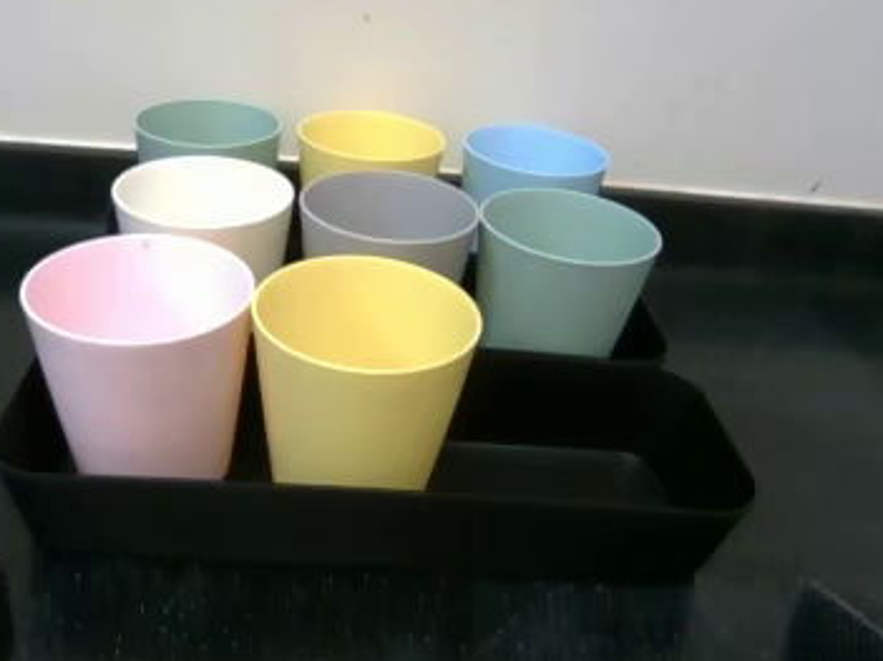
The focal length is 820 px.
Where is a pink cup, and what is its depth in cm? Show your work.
Position in the image: (139, 355)
Edges: (36, 352), (245, 358)
Span in the image = √((245 - 36)² + (358 - 352)²) = 209 px
Physical span ≈ 6.6 cm
Depth = focal length × physical span / span in the image = 820 × 6.6 / 209 = 25.9 cm
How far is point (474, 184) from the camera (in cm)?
41.2
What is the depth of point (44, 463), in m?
0.30
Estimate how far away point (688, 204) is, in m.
0.48
